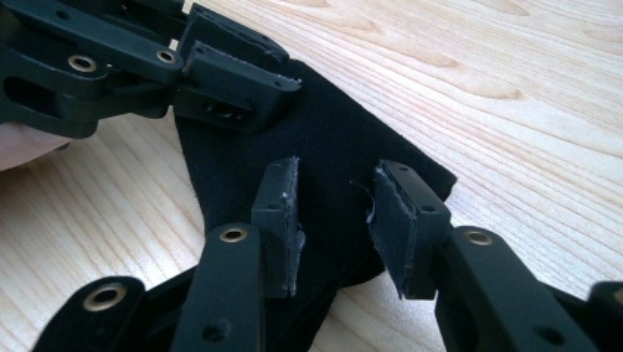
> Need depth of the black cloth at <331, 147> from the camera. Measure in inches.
4.1 in.
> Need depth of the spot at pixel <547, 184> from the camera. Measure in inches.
5.0 in.
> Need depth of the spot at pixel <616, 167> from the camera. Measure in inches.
5.1 in.
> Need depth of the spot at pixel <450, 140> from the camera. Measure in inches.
5.5 in.
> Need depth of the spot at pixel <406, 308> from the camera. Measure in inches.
4.3 in.
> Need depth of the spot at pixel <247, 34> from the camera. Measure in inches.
4.5 in.
